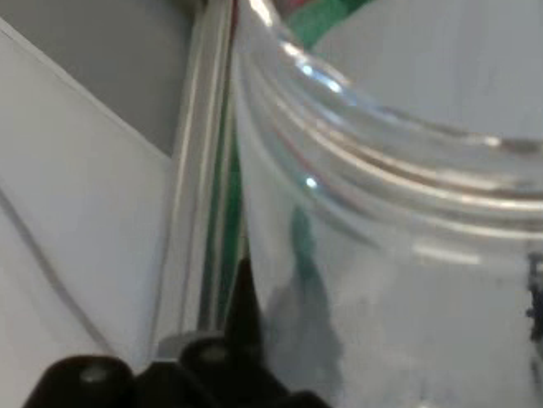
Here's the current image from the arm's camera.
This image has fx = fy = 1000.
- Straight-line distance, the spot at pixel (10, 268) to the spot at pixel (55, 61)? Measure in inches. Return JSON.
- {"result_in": 9.5}
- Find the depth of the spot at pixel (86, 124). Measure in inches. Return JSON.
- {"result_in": 35.8}
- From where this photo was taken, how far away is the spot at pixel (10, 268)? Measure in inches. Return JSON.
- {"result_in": 29.8}
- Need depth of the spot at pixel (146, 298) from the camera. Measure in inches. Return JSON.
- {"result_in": 33.3}
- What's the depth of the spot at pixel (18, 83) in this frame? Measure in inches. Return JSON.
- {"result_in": 33.9}
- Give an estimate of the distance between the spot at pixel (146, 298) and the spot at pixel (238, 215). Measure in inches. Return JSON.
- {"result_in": 4.3}
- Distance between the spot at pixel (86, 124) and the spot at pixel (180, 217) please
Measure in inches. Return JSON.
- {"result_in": 5.0}
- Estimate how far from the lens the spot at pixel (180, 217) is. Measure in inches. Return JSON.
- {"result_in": 34.5}
